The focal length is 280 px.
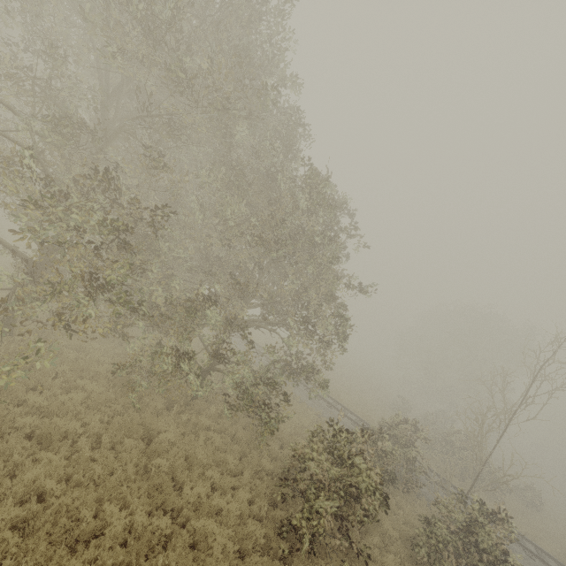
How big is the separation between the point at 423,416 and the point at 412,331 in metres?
21.4

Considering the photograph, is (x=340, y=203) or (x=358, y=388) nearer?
(x=340, y=203)

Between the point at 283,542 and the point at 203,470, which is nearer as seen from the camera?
the point at 283,542

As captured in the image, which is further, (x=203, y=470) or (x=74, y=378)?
(x=74, y=378)

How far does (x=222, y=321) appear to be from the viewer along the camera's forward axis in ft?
37.6

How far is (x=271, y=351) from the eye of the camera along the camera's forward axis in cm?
1093

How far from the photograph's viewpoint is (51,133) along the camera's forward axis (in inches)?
354

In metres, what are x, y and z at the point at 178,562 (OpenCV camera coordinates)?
(-2.40, 6.42, 6.49)

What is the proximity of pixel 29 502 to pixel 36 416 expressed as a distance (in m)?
2.58

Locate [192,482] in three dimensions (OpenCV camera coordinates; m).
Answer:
(-2.80, 6.16, 8.74)

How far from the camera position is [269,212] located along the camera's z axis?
1027 centimetres

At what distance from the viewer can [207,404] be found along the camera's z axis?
12.7 metres

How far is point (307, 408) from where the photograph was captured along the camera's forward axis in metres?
18.8

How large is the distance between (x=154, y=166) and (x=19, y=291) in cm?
506

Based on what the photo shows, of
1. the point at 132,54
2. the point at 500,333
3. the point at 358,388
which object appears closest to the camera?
the point at 132,54

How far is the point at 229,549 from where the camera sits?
707 cm

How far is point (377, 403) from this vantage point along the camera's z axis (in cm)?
3011

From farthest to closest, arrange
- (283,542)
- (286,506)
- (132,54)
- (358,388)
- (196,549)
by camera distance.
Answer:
(358,388), (286,506), (283,542), (132,54), (196,549)

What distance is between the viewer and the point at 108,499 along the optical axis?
23.0 ft

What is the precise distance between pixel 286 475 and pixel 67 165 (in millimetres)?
13228

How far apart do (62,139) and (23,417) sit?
319 inches
